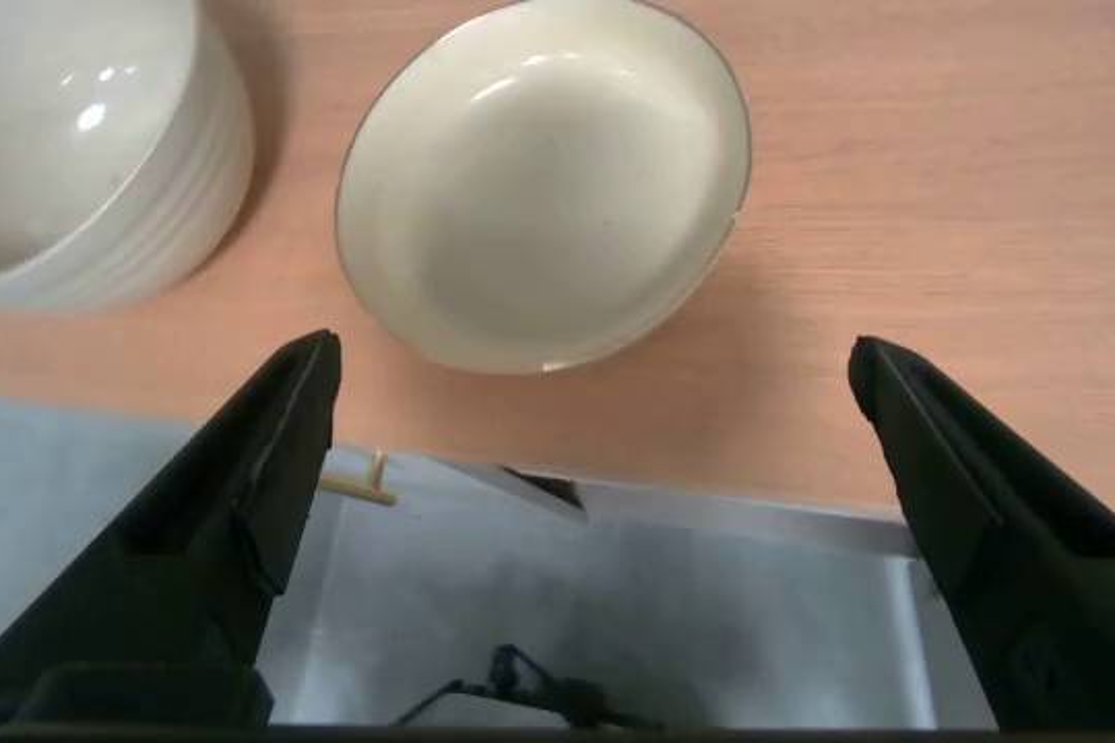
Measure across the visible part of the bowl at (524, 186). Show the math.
Physical span ~ 16.3 cm
Opposite edges: (339, 186), (746, 186)
Span in pixels = 746 - 339 = 407 px
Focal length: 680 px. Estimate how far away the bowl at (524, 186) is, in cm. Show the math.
Distance = focal length * physical span / span in pixels = 680 * 16.3 / 407 = 27.2 cm
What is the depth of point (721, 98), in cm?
25.1
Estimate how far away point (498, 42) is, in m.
0.284
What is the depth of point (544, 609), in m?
0.991
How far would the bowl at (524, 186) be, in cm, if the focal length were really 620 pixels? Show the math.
Distance = focal length * physical span / span in pixels = 620 * 16.3 / 407 = 24.8 cm
